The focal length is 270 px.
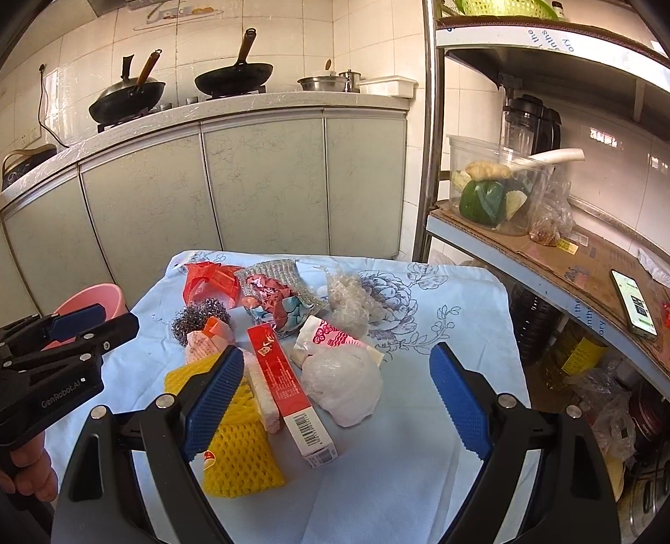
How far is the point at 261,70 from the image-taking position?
736mm

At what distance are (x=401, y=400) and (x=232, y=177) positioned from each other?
2.422 feet

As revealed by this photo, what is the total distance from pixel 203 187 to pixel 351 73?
0.834m

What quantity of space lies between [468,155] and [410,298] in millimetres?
297

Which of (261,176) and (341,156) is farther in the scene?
(341,156)

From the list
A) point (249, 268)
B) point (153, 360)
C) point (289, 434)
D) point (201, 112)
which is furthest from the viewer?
point (201, 112)

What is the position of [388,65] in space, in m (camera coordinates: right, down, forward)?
(0.228, -0.888, 0.867)

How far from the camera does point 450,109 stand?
73.7 cm

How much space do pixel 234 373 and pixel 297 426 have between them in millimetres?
88

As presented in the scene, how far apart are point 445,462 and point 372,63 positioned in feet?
4.447

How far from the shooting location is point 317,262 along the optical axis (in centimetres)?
38.9

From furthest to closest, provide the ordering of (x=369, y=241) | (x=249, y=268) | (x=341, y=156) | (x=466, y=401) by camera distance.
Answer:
1. (x=369, y=241)
2. (x=341, y=156)
3. (x=249, y=268)
4. (x=466, y=401)

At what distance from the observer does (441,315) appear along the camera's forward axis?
0.302m

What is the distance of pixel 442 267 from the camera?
1.193 feet

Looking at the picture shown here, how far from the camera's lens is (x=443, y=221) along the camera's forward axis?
1.597ft

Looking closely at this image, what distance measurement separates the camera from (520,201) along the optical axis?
0.390 m

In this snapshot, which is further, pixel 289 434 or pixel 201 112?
pixel 201 112

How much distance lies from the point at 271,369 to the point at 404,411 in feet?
0.398

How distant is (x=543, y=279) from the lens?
1.060 ft

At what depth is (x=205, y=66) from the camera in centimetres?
85.8

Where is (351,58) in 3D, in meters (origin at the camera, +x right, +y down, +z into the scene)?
(0.084, -1.087, 1.025)

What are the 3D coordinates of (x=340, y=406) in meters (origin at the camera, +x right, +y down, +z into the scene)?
(0.004, 0.096, 0.173)

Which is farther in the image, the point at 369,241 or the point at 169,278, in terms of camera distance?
the point at 369,241
